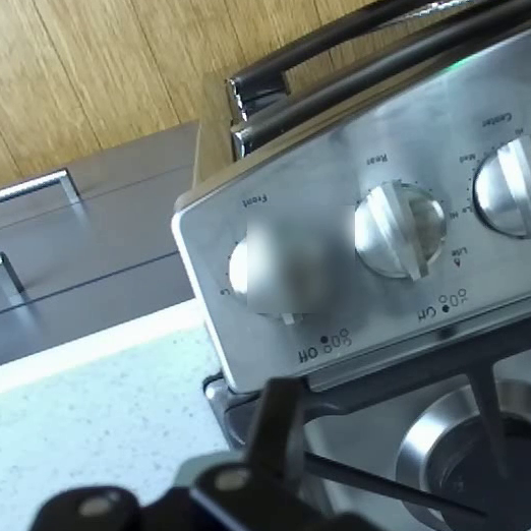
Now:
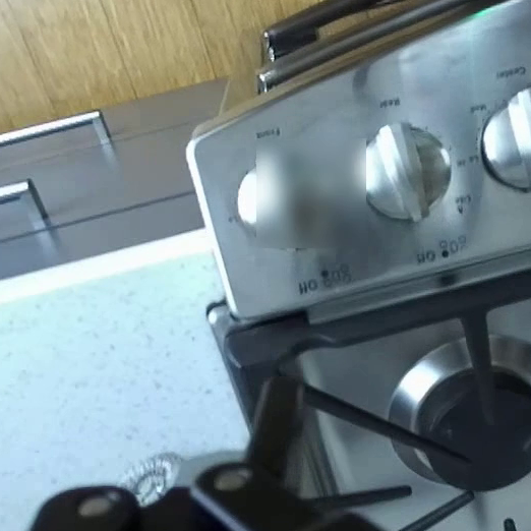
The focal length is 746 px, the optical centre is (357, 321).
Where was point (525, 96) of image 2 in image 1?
[514, 142]
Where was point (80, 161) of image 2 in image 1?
[51, 224]
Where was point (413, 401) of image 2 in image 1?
[420, 455]
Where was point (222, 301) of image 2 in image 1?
[218, 375]
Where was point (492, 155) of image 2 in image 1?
[486, 204]
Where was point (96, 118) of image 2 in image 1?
[63, 177]
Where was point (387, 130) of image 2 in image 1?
[377, 188]
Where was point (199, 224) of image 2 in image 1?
[189, 297]
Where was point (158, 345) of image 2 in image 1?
[154, 425]
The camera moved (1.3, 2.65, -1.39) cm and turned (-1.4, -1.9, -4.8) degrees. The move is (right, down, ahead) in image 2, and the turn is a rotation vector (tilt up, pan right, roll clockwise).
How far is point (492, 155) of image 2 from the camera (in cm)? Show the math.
In image 1: (486, 204)
Lens distortion: small
Corrected for the turn = (486, 204) rotated by (1.4, 1.9, 4.8) degrees = (522, 197)
Parallax in y = 197 − 155 = 42 px
Pixels from centre = 197 − 321 = -124 px
Depth = (focal length × move down − pixels from centre × move ahead) ÷ parallax = (746 × 2.65 − (-124) × (-1.39)) ÷ 42 = (1976.9 − 172.36) ÷ 42 = 1804.54 ÷ 42 = 43.0 cm
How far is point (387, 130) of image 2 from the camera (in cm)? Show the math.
In image 1: (377, 188)
Lens distortion: small
Corrected for the turn = (377, 188) rotated by (1.4, 1.9, 4.8) degrees = (414, 172)
Parallax in y = 172 − 130 = 42 px
Pixels from centre = 172 − 321 = -149 px
Depth = (focal length × move down − pixels from centre × move ahead) ÷ parallax = (746 × 2.65 − (-149) × (-1.39)) ÷ 42 = (1976.9 − 207.11) ÷ 42 = 1769.79 ÷ 42 = 42.1 cm
